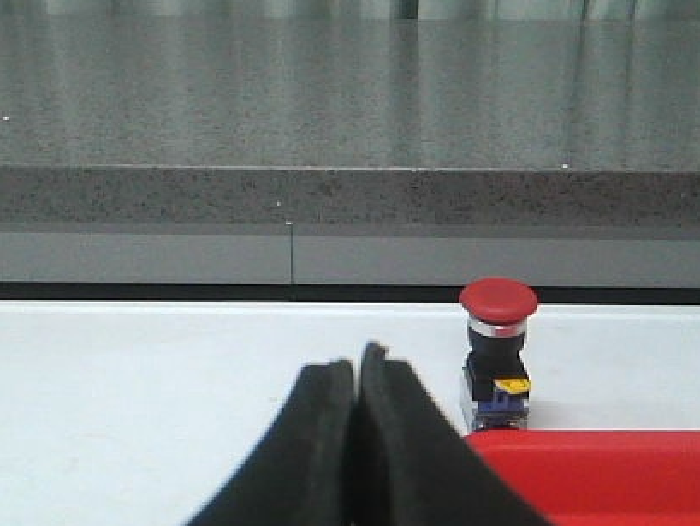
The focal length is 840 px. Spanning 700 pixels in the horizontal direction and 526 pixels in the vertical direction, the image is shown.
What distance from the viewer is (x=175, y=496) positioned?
40.5cm

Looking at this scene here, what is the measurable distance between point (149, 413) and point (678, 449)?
10.59 inches

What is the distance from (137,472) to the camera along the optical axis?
1.382ft

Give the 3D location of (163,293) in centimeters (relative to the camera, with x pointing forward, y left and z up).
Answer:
(59.1, 13.1, -2.1)

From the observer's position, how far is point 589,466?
0.39 meters

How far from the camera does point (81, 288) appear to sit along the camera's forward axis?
591 millimetres

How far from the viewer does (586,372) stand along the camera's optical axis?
19.66 inches

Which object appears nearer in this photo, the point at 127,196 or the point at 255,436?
the point at 255,436

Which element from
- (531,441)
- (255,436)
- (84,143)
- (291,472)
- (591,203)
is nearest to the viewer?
(291,472)

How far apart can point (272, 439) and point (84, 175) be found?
478mm

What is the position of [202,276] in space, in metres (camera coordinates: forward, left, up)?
(0.583, 0.102, -0.009)

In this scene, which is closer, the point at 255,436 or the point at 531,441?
the point at 531,441

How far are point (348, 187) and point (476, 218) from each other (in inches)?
3.42

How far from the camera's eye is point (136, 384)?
1.602ft

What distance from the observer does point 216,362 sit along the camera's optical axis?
50.9 cm

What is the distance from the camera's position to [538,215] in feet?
1.79

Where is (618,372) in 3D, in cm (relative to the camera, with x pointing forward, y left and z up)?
(49.9, -15.8, -6.4)

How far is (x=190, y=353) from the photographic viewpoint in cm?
51.9

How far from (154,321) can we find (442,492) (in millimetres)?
491

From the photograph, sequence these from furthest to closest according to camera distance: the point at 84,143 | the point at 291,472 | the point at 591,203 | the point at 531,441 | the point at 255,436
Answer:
1. the point at 84,143
2. the point at 591,203
3. the point at 255,436
4. the point at 531,441
5. the point at 291,472

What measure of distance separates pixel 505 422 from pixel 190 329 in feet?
0.71

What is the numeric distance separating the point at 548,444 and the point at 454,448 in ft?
1.02

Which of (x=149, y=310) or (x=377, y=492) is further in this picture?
(x=149, y=310)
